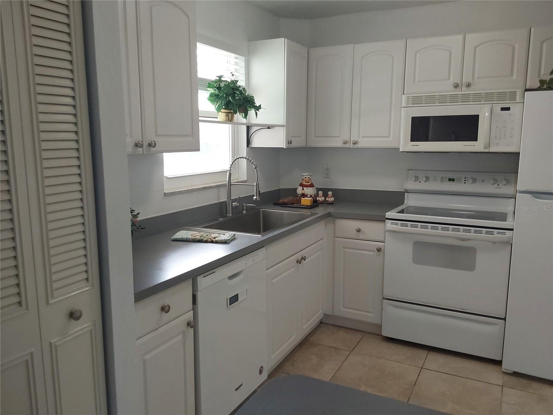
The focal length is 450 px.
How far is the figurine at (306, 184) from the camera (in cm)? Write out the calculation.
Edge pixels: (306, 173), (306, 197)
Physical size ≈ 20.5 cm
Size in pixels = 197 - 173 = 24 px
Depth = focal length × physical size / size in pixels = 450 × 20.5 / 24 = 384.4 cm
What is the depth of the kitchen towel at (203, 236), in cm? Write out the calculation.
Edge pixels: (173, 235), (234, 238)
Physical size ≈ 32.6 cm
Size in pixels = √((234 - 173)² + (238 - 235)²) = 61 px
Depth = focal length × physical size / size in pixels = 450 × 32.6 / 61 = 240.5 cm
